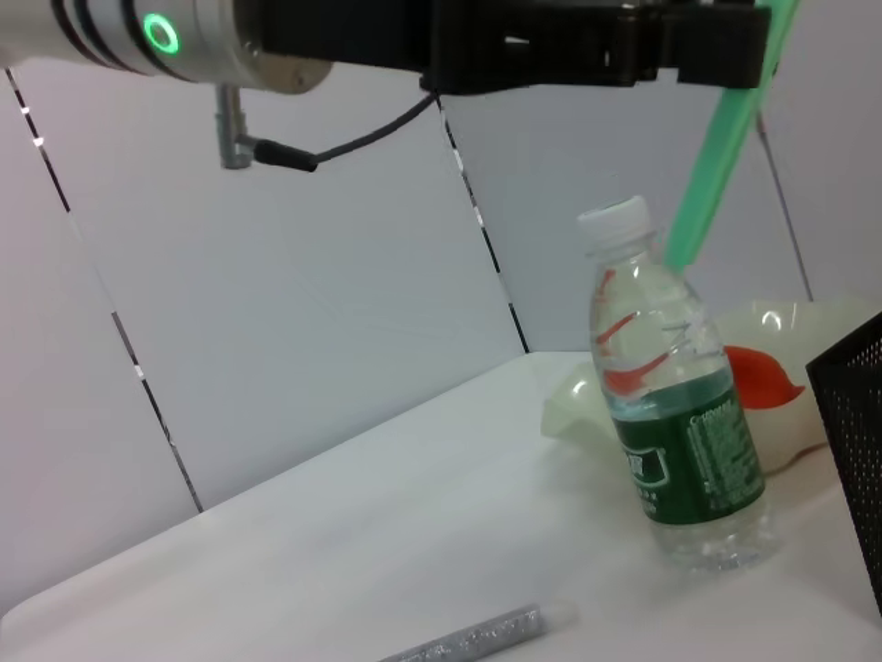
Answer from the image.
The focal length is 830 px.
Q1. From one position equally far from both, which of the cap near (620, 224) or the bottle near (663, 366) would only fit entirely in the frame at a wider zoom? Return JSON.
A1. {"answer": "the bottle"}

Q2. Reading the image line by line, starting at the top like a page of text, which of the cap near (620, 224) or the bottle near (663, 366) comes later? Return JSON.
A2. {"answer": "the bottle"}

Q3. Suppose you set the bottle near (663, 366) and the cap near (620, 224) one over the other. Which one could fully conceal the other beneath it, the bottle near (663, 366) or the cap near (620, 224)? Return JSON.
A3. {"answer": "the bottle"}

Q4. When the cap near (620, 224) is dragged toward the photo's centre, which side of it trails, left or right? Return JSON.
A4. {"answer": "right"}

